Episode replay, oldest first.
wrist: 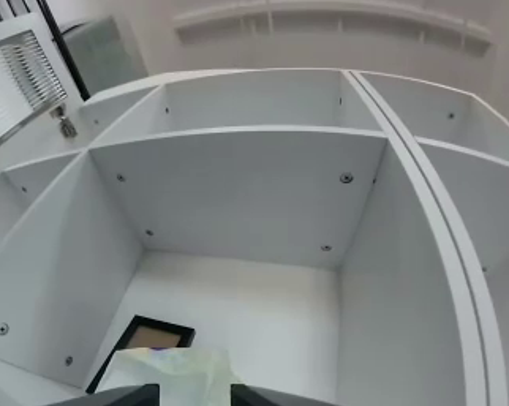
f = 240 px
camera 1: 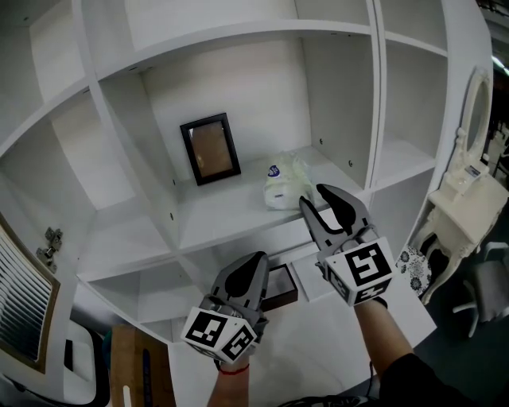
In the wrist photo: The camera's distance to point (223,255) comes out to 0.433 meters.
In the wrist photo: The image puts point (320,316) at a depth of 0.349 meters.
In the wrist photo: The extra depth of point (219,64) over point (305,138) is 3.268 meters.
